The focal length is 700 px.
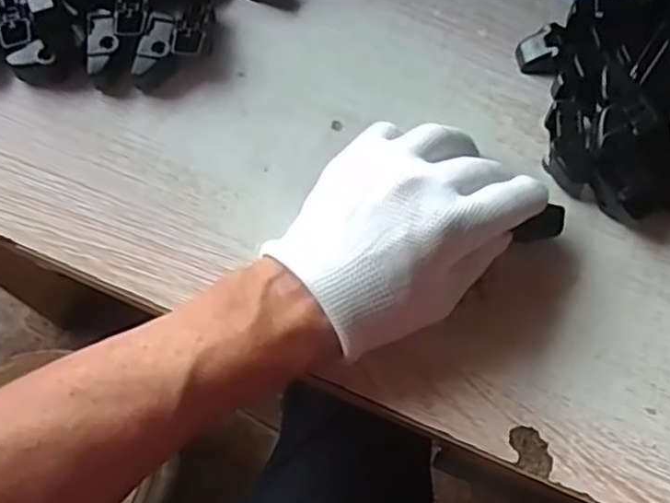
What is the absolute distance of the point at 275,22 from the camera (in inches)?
17.21

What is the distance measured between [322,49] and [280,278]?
16.8 cm

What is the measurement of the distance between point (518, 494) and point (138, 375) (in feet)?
2.913

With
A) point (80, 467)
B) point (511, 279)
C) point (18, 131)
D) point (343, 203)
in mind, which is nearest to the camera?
point (80, 467)

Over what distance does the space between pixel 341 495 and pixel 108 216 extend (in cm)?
27.1

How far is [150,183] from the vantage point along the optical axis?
1.304 ft

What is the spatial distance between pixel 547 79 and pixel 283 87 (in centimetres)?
15.9

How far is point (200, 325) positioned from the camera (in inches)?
12.72

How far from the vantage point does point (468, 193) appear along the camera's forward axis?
33.7cm

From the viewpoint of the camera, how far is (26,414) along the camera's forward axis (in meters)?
0.305

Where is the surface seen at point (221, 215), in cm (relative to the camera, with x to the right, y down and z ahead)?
(-6.2, -2.0, 39.2)

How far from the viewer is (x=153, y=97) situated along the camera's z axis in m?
0.421

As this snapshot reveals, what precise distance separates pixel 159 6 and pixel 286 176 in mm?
133

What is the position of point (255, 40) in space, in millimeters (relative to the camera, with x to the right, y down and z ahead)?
(-48, -127, 433)

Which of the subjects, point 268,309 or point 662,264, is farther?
point 662,264

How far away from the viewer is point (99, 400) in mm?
310

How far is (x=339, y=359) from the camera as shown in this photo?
0.336m

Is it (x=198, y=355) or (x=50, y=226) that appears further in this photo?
(x=50, y=226)

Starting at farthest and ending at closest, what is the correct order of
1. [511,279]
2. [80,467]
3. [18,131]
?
[18,131], [511,279], [80,467]

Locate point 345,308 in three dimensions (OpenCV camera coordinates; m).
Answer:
(0.005, 0.026, 0.319)

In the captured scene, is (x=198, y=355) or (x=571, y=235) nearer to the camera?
(x=198, y=355)

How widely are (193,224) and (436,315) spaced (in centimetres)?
14.4

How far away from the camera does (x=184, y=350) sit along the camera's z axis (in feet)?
1.039
